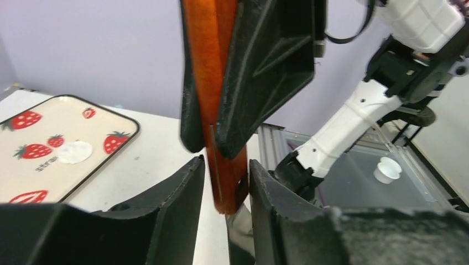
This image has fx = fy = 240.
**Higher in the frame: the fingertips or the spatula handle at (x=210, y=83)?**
The spatula handle at (x=210, y=83).

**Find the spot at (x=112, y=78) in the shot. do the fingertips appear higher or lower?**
Lower.

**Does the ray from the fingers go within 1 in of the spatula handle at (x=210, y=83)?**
No.

